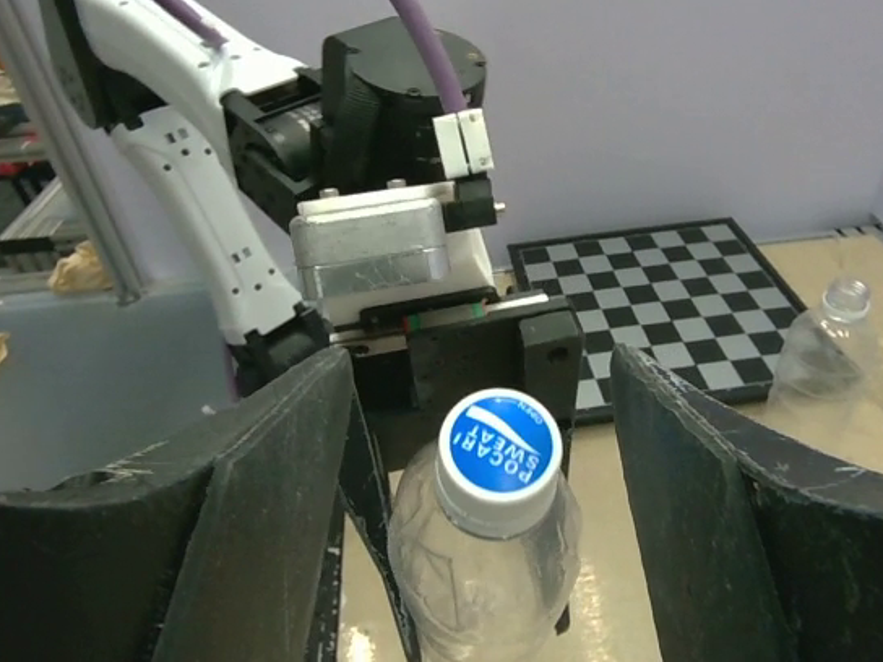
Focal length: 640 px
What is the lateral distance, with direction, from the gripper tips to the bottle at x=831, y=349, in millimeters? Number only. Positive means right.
260

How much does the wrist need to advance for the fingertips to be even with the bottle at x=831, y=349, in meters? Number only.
0.183

